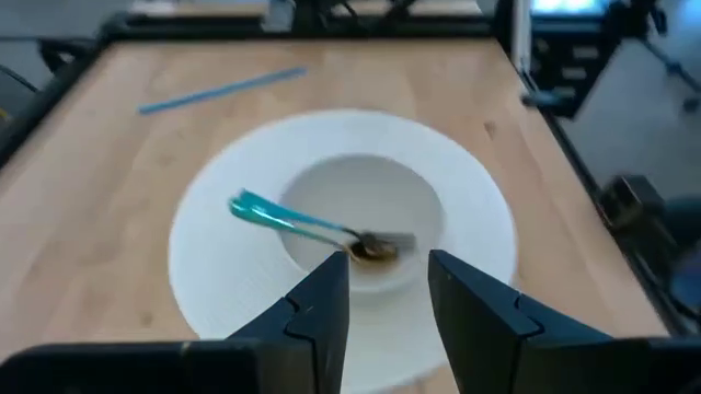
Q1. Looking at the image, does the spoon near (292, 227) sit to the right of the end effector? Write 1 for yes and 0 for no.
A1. 0

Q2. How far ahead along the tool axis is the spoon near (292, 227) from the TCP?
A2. 180 mm along the approach axis.

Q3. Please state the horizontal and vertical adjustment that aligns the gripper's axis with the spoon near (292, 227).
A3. Move the gripper 62 mm to the left and 69 mm down.

